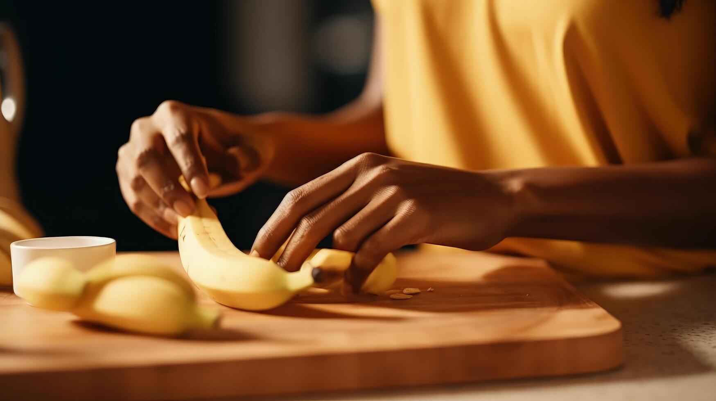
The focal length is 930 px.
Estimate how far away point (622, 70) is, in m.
0.749
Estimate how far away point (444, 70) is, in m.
0.853
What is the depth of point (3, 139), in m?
0.778
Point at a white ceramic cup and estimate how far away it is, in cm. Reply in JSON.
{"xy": [63, 250], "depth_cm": 59.9}
